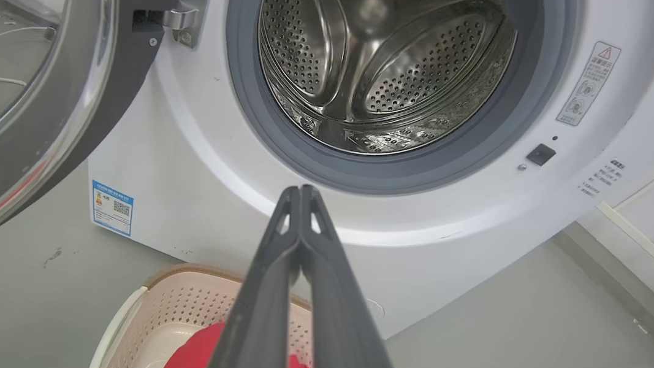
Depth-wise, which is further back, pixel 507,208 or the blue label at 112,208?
blue label at 112,208

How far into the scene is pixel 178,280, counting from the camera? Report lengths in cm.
41.4

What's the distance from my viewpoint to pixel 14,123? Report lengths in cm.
18.8

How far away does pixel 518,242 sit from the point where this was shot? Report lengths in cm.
41.7

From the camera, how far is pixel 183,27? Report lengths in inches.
11.3

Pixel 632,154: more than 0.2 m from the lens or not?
yes

